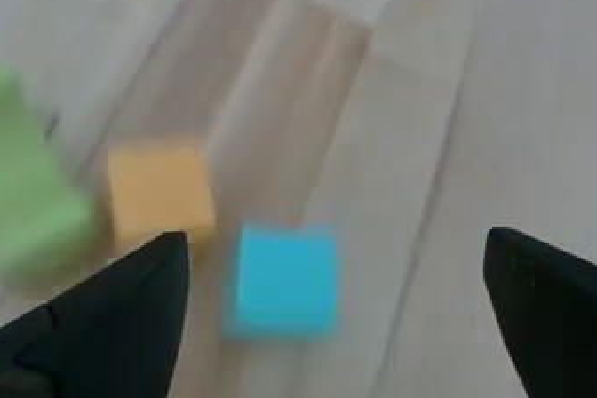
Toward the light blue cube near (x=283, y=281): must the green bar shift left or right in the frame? right
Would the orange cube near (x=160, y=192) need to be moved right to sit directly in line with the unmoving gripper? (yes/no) yes
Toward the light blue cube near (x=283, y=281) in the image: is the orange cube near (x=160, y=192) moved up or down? down
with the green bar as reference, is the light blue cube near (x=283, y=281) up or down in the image down
